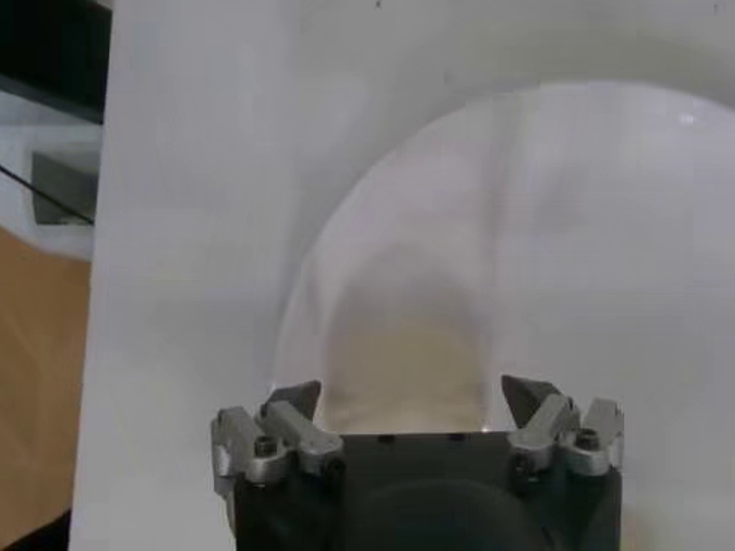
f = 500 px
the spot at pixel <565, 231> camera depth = 26 cm
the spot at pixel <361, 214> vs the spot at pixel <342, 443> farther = the spot at pixel <361, 214>
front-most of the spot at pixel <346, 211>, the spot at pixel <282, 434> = the spot at pixel <282, 434>
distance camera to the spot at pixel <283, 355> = 26 cm
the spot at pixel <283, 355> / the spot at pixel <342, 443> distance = 11 cm
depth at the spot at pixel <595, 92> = 25 cm
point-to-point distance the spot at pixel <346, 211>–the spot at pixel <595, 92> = 14 cm
